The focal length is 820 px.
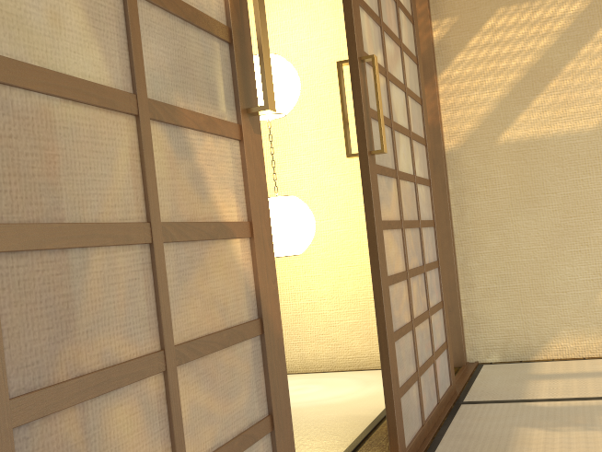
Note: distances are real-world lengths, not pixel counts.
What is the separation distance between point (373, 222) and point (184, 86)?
4.17 feet

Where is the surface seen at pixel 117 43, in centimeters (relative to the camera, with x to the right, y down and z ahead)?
(-25, -25, 112)

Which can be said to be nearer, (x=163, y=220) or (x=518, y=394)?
(x=163, y=220)

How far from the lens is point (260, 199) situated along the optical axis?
1559mm

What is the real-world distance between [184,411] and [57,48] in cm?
54

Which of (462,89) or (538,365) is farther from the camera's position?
(462,89)

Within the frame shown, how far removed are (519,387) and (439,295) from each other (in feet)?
1.81

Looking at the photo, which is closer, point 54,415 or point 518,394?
point 54,415

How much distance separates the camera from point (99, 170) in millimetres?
1037

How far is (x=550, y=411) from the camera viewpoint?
10.3ft

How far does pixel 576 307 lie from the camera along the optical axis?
4.35 m

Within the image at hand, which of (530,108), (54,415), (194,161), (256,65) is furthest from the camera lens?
(530,108)

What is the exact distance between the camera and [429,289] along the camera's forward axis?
3.38 meters

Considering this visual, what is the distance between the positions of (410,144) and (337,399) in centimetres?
127

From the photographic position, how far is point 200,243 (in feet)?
4.27

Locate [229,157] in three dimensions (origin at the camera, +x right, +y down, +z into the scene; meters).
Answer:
(-0.13, -0.12, 1.46)

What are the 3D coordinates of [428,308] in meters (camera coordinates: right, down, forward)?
(0.51, 0.33, 3.28)

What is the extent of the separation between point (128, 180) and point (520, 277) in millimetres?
3634

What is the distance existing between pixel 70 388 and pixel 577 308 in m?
3.85

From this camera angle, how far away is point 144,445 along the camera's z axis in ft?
3.49

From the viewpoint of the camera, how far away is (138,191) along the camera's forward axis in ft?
3.70

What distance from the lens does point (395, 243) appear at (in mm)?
2805

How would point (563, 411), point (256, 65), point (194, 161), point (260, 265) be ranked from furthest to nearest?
point (256, 65) → point (563, 411) → point (260, 265) → point (194, 161)
